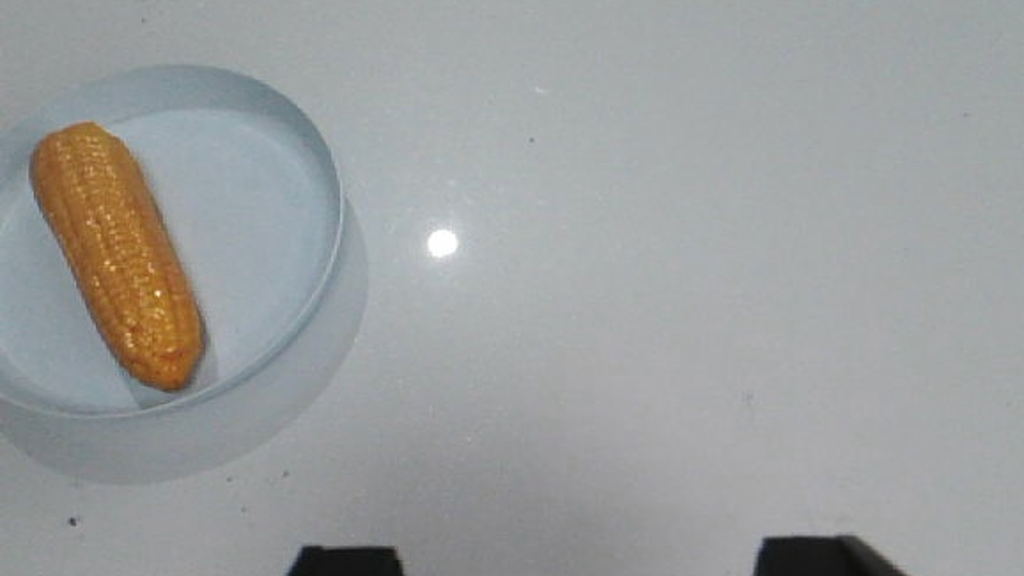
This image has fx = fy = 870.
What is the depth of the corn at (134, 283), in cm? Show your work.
Actual size ≈ 12.7 cm
Edges: (62, 130), (183, 385)
Size in the image = √((183 − 62)² + (385 − 130)²) = 282 px
Depth = focal length × actual size / size in the image = 870 × 12.7 / 282 = 39.2 cm
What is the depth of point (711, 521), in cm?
35.5
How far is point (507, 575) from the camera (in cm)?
34.9
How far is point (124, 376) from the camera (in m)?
0.383
